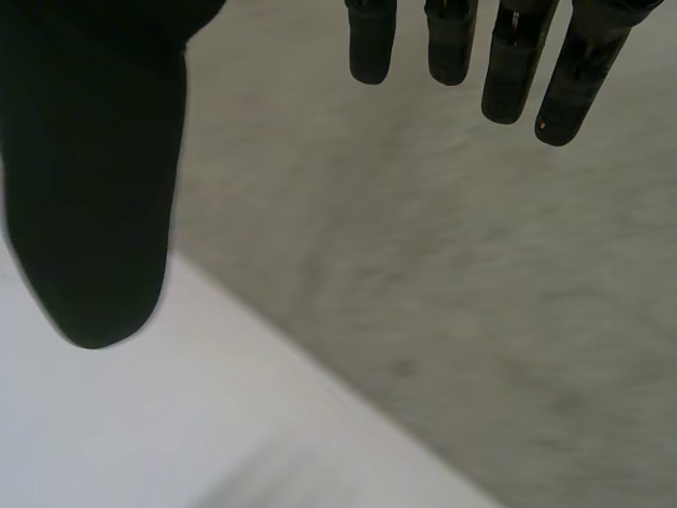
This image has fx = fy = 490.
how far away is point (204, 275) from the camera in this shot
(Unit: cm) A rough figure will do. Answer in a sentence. The camera sees point (204, 275) at a depth of 75 centimetres.
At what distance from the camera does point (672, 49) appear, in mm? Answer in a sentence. Point (672, 49) sits 545 millimetres from the camera.
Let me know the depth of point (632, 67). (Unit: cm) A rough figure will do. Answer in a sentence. From where the picture was taken, point (632, 67) is about 56 centimetres away.
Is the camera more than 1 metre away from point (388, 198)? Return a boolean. False
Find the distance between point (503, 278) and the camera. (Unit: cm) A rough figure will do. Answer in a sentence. The z-distance from the camera to point (503, 278) is 61 centimetres.
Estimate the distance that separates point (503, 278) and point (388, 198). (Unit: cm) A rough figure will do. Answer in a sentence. The distance separating point (503, 278) and point (388, 198) is roughly 18 centimetres.
